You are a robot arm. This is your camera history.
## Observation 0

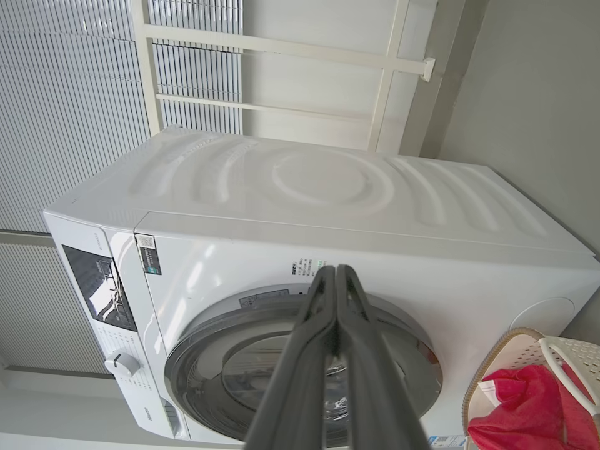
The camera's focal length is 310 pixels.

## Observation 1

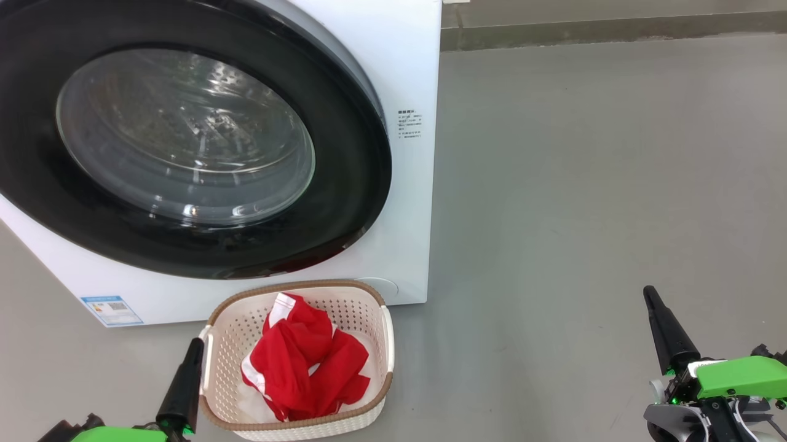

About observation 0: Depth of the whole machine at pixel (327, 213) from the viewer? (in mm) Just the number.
478

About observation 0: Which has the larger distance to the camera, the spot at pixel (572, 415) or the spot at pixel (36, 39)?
spot at pixel (36, 39)

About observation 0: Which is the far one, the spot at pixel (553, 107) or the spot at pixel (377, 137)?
spot at pixel (377, 137)

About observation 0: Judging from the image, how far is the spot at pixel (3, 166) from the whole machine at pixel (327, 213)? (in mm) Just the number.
1713

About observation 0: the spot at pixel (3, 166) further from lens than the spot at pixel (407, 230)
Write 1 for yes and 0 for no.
1

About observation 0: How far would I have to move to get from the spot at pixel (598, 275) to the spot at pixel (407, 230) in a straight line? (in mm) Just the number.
303

